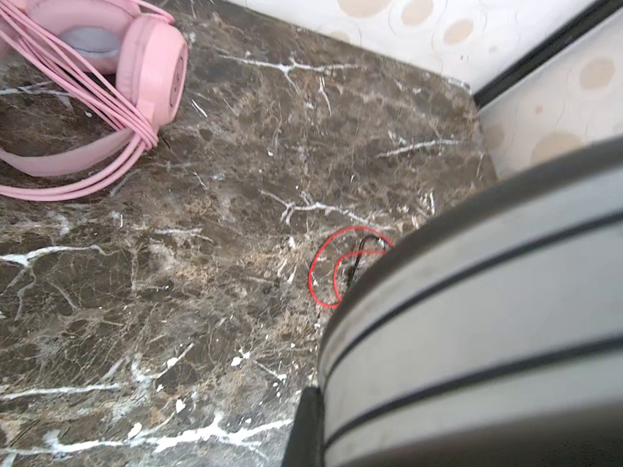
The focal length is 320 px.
### Which is nearer in depth, the spot at column 66, row 134 or the spot at column 290, row 112?
the spot at column 66, row 134

### What's the spatial distance between the spot at column 236, row 352 and the spot at column 97, row 75? Roughly is fine.
29 cm

### Please compute the straight-line distance between the spot at column 145, row 381 and the spot at column 590, row 69. Roughly is fine.
88 cm

### depth from camera for the spot at column 590, row 69
Roughly is fine.
60 cm

